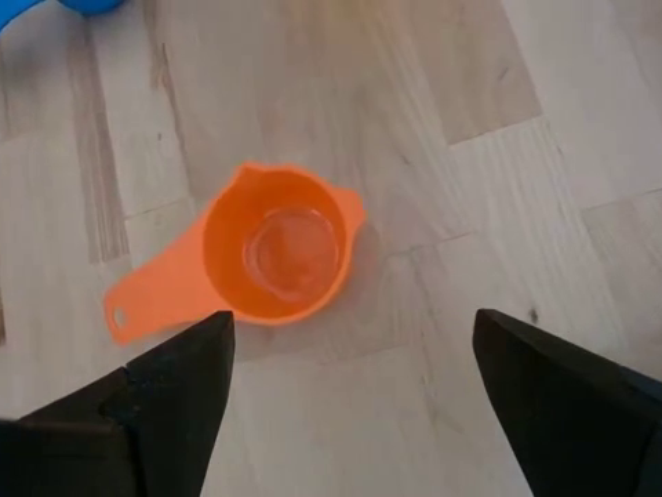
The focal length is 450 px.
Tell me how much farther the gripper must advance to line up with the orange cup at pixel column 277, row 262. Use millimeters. 123mm more.
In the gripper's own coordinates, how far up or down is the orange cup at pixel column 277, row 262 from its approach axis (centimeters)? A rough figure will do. Shift 3cm down.
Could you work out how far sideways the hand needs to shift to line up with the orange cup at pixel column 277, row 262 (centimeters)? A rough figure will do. Something like 3cm to the left.
